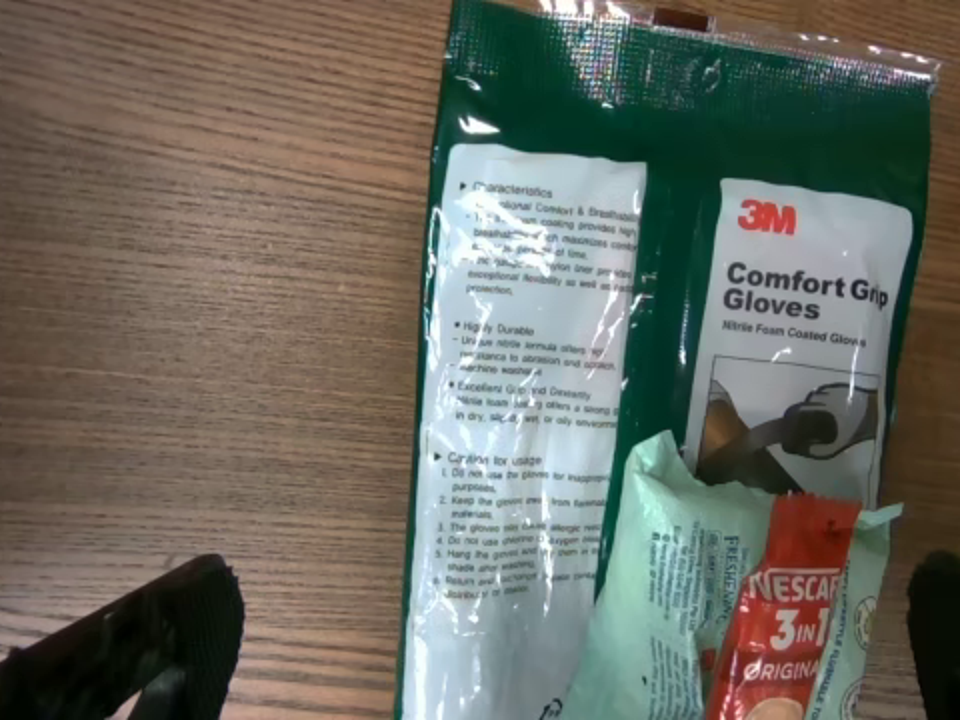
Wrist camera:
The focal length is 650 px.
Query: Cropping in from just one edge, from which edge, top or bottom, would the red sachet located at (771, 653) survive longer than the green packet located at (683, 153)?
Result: Top.
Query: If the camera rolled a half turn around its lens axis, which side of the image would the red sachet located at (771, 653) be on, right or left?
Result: Left.
